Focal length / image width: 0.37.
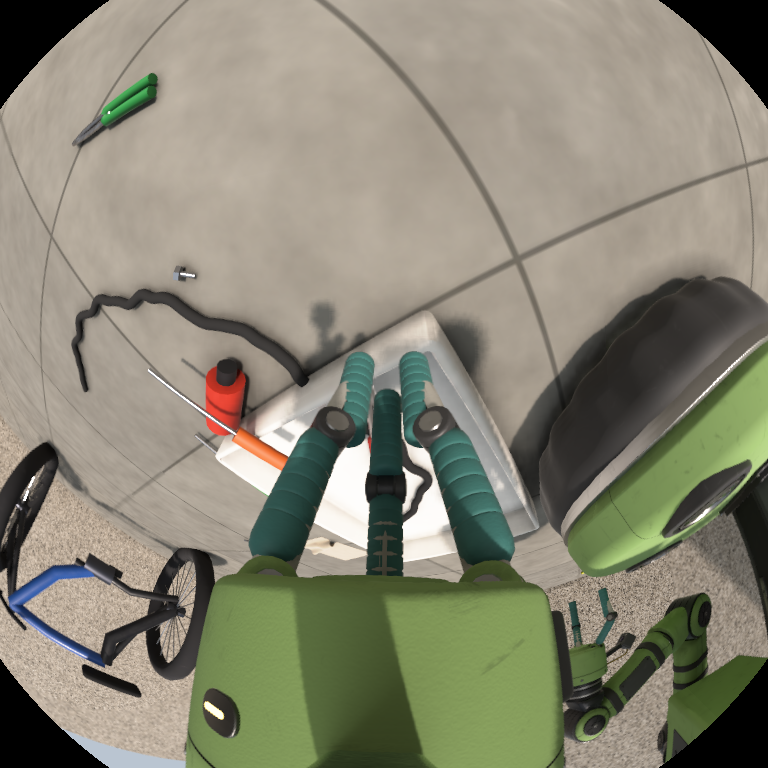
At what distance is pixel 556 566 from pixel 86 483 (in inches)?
107.28

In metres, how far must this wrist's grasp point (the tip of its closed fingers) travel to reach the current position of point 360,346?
0.200

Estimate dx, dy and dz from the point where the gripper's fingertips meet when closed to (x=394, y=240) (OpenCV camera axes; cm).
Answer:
(0.9, -14.2, 12.3)

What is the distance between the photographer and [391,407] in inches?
5.21

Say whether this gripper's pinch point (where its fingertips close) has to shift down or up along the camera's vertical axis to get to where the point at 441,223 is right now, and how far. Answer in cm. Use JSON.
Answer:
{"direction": "up", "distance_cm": 15.6}

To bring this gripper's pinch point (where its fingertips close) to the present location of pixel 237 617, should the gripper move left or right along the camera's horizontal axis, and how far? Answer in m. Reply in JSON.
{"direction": "left", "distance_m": 0.024}

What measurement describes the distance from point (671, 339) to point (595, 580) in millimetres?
2481

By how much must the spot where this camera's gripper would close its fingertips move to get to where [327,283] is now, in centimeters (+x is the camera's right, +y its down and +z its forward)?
(-6.1, -10.9, 15.5)

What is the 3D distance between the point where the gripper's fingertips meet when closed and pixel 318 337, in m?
0.220

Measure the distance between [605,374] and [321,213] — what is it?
1.188 ft

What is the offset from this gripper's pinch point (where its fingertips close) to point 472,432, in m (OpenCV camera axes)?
(0.130, 0.069, 0.274)

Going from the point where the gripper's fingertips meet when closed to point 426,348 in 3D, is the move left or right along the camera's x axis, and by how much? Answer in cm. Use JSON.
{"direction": "right", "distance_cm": 3.6}

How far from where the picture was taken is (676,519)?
0.490 ft

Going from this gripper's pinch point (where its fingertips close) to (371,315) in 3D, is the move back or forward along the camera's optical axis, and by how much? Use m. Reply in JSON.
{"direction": "forward", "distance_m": 0.177}

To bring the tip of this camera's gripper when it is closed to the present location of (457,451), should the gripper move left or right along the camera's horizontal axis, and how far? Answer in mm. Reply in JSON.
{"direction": "right", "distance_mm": 19}

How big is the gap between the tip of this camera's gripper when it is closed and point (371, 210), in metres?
0.197

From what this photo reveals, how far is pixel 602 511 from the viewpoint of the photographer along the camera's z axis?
0.784 ft

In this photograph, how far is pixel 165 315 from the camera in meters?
0.308

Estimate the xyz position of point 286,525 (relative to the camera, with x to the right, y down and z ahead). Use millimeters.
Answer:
(-23, 33, 58)

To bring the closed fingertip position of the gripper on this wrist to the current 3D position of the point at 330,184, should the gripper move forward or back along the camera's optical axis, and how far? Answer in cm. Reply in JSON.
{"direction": "forward", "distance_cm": 8.9}
